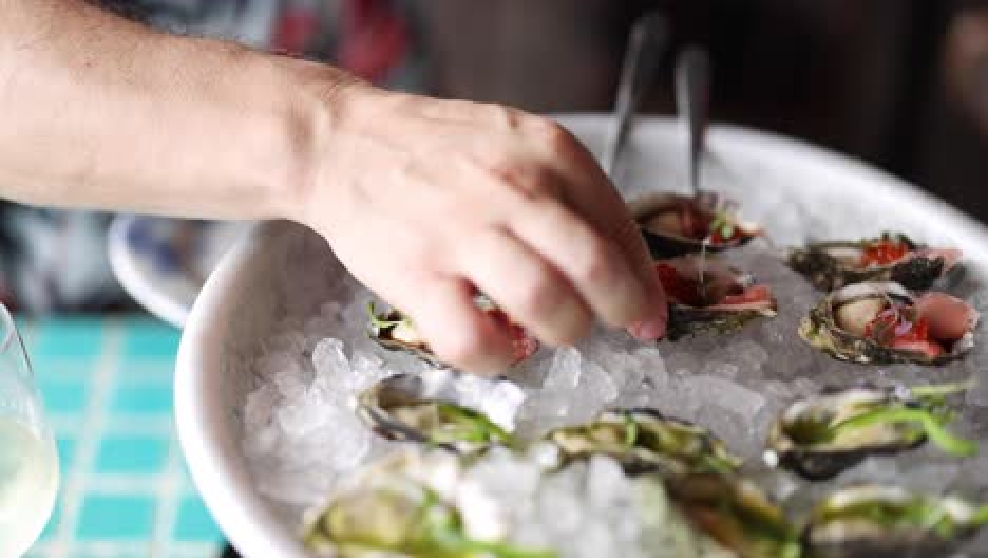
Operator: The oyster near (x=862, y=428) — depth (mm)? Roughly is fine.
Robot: ~780mm.
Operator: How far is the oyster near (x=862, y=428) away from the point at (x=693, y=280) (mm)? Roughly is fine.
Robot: ~138mm.
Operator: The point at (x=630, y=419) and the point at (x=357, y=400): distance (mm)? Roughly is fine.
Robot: ~114mm.
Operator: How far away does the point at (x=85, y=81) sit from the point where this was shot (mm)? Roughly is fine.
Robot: ~847mm.
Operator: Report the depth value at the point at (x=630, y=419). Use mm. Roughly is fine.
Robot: ~777mm.
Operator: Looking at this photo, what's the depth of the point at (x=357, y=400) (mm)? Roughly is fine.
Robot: ~799mm.
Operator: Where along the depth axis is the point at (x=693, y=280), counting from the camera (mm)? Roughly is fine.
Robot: ~890mm.
